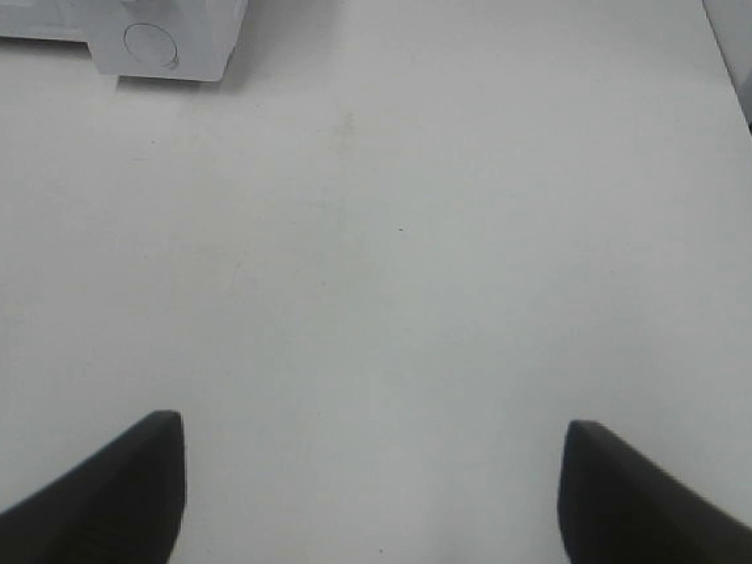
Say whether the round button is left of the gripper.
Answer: Yes.
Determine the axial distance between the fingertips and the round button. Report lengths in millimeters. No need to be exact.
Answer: 383 mm.
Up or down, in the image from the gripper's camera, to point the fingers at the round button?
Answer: Up.
